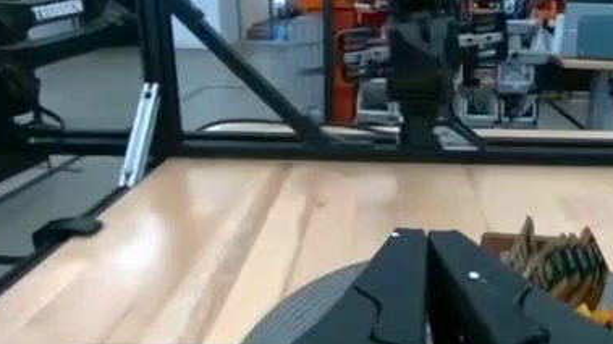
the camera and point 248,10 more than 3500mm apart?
yes
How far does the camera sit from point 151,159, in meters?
about 0.754m
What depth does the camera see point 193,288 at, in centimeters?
about 46.1cm
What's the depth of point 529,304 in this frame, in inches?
about 2.7in
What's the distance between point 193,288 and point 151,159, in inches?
about 13.2in
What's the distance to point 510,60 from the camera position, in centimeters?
about 210.9cm
